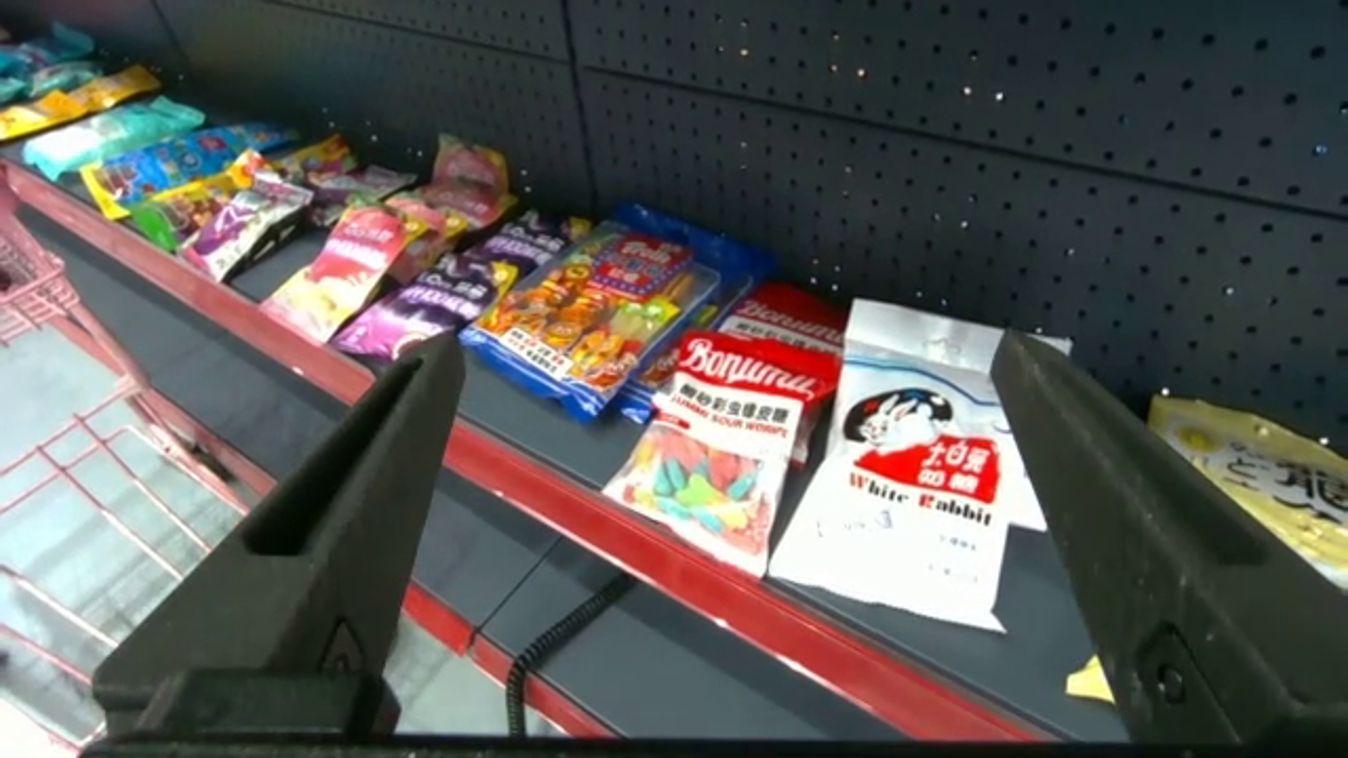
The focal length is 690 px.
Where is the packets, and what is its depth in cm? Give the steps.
Location: (717, 430)
Edges: (652, 414), (789, 464)
Apparent size = √((789 - 652)² + (464 - 414)²) = 146 px
True size ≈ 10.1 cm
Distance from the camera = focal length · true size / apparent size = 690 · 10.1 / 146 = 47.7 cm
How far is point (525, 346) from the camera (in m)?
0.56
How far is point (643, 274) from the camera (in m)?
0.62
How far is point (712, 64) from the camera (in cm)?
56.8
